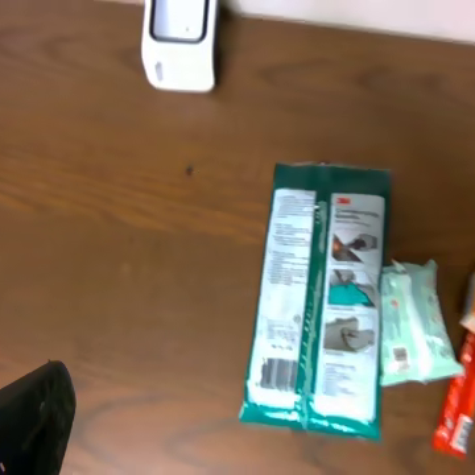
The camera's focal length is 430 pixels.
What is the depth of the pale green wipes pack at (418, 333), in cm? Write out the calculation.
Actual span ≈ 12.3 cm
Edge pixels: (416, 265), (421, 382)
Span in the image = √((421 - 416)² + (382 - 265)²) = 117 px
Distance = focal length · actual span / span in the image = 430 · 12.3 / 117 = 45.2 cm
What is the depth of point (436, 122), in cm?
57.1
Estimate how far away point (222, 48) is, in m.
0.610
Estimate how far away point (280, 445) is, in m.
0.429
